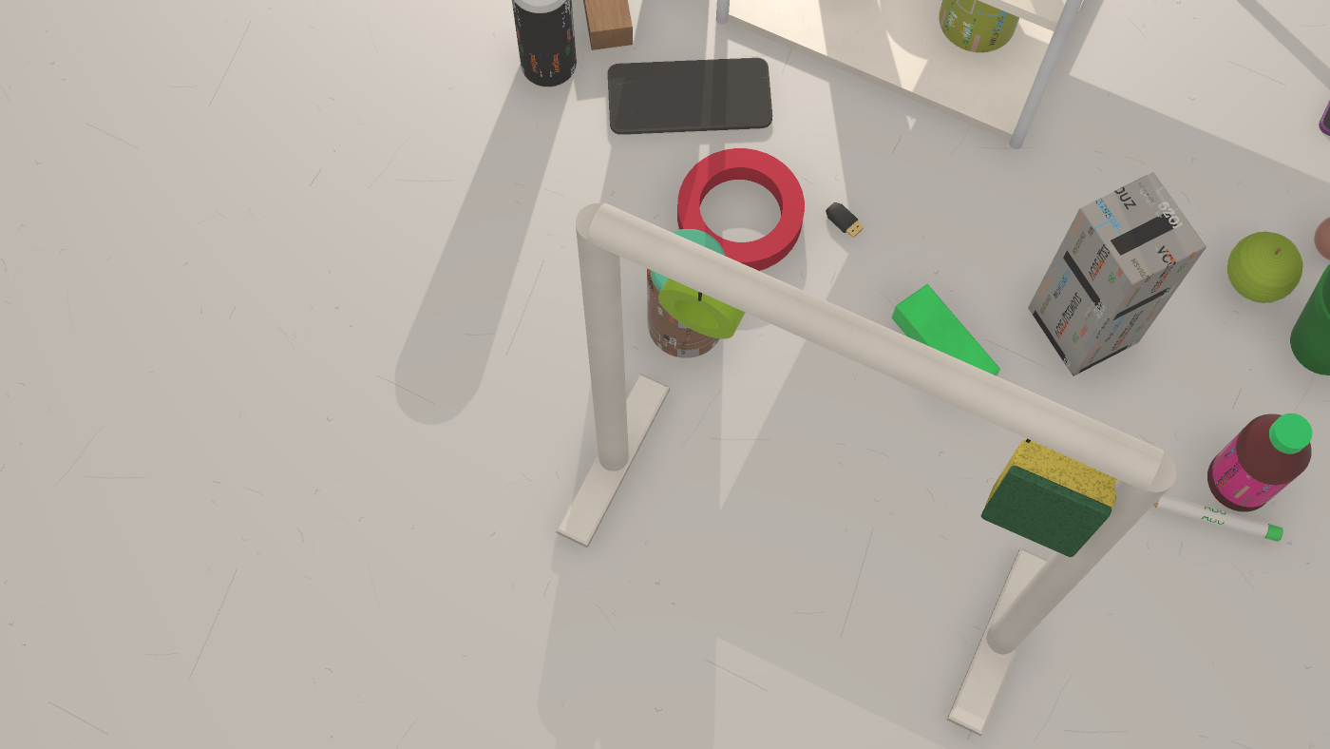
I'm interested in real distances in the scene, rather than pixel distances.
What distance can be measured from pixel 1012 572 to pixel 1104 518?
0.420 meters

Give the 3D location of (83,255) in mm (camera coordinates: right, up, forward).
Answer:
(-530, 109, 1536)

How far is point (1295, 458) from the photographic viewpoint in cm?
135.8

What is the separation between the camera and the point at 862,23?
5.298ft

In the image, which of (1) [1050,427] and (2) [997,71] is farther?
(2) [997,71]

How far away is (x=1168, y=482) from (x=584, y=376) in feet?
2.096

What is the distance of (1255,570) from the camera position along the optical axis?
143.7 cm

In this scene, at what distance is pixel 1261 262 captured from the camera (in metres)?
1.479

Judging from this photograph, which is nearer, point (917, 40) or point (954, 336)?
point (954, 336)

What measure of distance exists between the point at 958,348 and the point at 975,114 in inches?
9.70

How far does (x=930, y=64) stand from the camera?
1.599 meters

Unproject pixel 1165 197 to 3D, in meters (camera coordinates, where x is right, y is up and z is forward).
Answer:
(0.397, 0.141, 1.339)

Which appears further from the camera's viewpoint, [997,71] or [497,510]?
[997,71]

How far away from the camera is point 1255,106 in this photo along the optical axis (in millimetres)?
1599

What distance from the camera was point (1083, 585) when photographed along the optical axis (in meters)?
1.431

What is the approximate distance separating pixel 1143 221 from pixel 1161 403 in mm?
225

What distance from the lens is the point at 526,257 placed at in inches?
60.56

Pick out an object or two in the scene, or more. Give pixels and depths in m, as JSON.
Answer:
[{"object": "sponge", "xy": [1050, 498], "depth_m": 1.022}]
